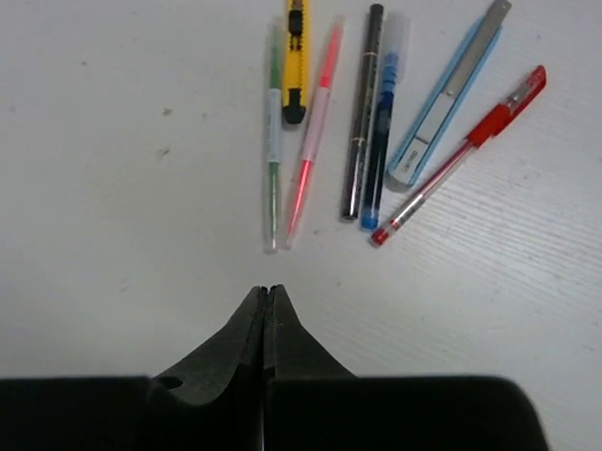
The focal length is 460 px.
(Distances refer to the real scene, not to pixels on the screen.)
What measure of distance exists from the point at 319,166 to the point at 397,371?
0.423 ft

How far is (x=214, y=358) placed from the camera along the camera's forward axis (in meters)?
0.09

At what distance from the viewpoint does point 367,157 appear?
0.28 m

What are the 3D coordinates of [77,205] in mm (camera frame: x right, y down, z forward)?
(-142, -13, 282)

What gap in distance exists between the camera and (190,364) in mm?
84

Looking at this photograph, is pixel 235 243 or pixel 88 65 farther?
pixel 88 65

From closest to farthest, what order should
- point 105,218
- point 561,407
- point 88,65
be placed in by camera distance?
point 561,407 < point 105,218 < point 88,65

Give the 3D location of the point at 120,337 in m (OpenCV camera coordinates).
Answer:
(-0.108, 0.067, 0.265)

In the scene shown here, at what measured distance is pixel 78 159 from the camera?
288 mm

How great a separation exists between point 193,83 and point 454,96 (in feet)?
0.54

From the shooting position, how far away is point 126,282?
272 millimetres

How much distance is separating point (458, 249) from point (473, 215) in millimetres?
22

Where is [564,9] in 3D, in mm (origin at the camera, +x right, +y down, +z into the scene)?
(168, -138, 297)

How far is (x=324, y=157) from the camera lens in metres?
0.28

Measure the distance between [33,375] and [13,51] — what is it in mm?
218

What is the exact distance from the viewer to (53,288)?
272 millimetres

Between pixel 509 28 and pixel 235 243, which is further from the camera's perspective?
pixel 509 28

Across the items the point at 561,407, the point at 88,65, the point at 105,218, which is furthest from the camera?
the point at 88,65

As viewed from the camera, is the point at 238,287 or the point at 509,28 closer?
the point at 238,287

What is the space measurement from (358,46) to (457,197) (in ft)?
0.38

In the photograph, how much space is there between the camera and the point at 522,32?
0.968ft

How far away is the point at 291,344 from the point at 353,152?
0.20 m

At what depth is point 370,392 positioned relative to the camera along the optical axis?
3.3cm
